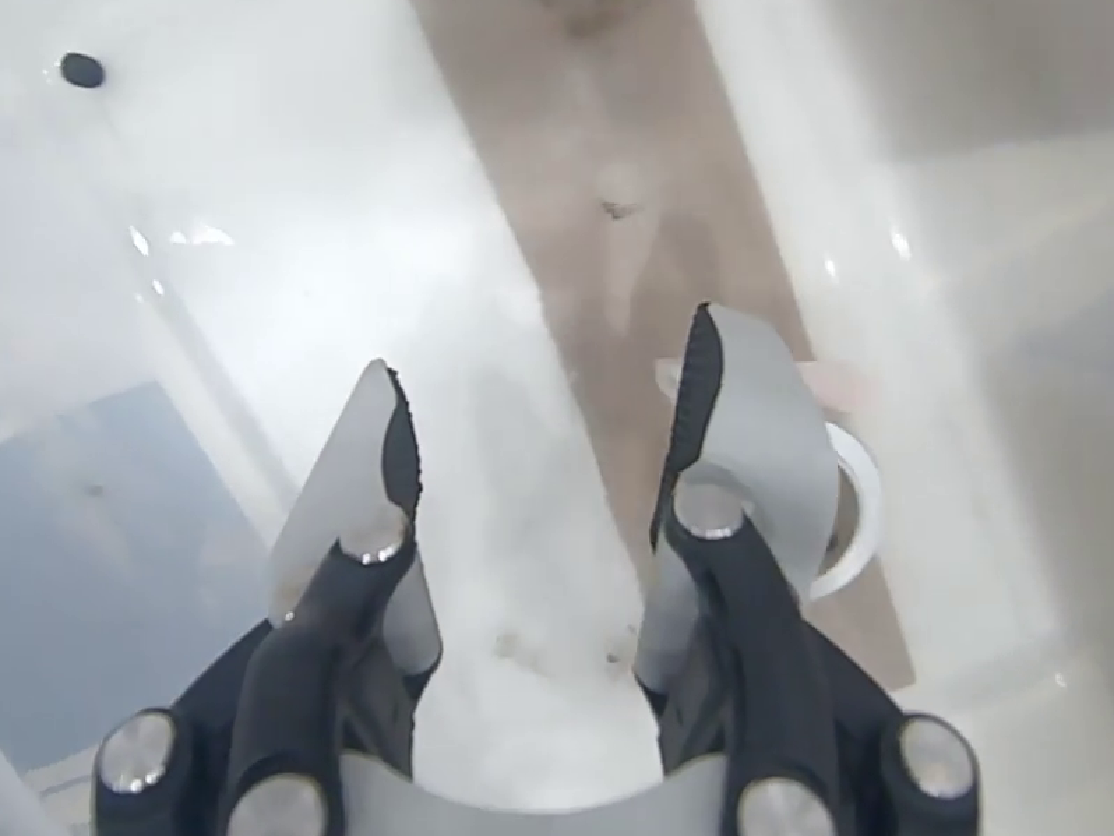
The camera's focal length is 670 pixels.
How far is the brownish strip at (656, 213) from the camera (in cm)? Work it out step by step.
Actual size ≈ 5.5 cm
Endpoints: (529, 263), (753, 175)
Apparent size = √((753 − 529)² + (263 − 175)²) = 241 px
Depth = focal length × actual size / apparent size = 670 × 5.5 / 241 = 15.3 cm
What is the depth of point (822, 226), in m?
0.15
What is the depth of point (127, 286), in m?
0.17
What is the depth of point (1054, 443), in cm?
16.0
